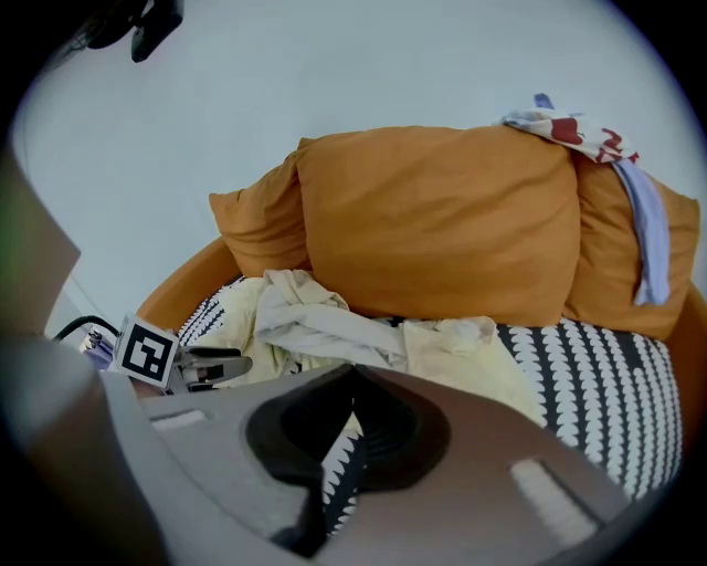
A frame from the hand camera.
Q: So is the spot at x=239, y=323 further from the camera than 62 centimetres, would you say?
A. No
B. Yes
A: A. No
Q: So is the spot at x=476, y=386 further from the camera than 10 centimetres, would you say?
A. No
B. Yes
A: B. Yes
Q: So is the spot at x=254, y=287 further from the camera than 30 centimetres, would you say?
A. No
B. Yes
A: B. Yes
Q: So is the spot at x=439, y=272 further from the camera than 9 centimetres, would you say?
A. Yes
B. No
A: A. Yes
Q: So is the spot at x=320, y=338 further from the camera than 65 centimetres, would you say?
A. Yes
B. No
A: B. No
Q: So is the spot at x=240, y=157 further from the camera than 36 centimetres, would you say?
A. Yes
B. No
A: A. Yes
